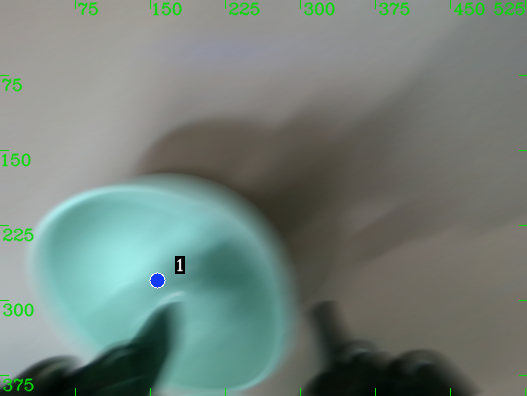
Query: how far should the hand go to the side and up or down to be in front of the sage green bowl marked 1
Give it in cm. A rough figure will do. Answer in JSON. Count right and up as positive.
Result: {"right_cm": -6, "up_cm": 0}
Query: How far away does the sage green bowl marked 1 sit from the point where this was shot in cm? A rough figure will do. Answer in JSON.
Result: {"answer_cm": 21}
